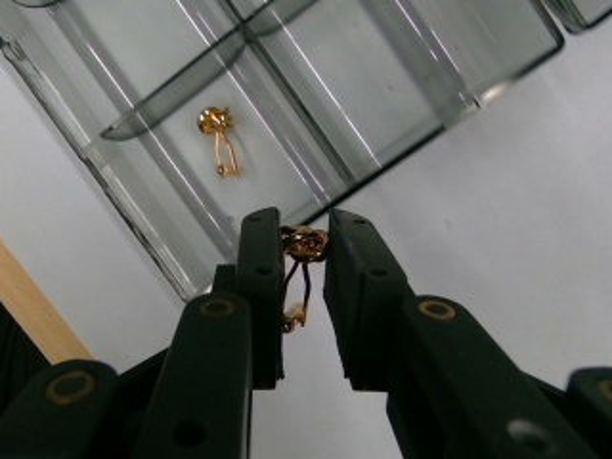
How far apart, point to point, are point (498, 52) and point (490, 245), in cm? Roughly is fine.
Roughly 7 centimetres.

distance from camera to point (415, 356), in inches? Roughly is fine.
Close to 3 inches.

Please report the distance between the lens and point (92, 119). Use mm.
Around 152 millimetres.

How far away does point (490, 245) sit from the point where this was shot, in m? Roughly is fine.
That's 0.17 metres.

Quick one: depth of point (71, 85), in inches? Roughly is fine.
6 inches or so.

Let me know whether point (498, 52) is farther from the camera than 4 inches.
Yes

